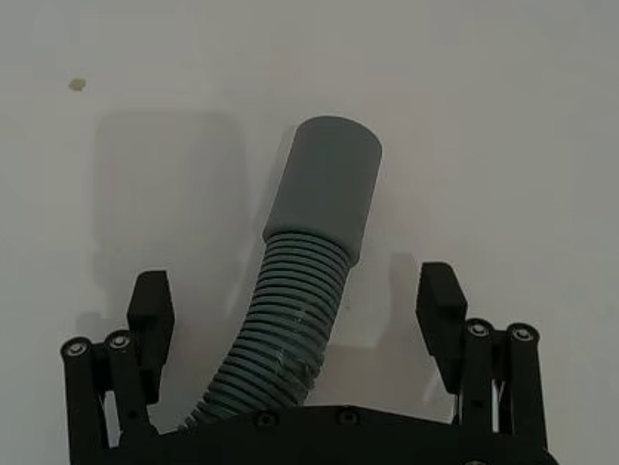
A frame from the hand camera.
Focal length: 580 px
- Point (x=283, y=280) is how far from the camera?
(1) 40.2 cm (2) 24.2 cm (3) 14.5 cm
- (3) 14.5 cm
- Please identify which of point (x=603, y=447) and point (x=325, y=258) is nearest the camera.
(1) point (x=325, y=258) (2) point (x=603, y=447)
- (1) point (x=325, y=258)
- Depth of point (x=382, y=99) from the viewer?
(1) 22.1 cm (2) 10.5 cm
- (1) 22.1 cm
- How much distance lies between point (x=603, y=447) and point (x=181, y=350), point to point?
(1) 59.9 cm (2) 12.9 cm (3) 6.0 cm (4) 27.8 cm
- (2) 12.9 cm
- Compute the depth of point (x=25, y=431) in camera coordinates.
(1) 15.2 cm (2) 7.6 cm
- (1) 15.2 cm
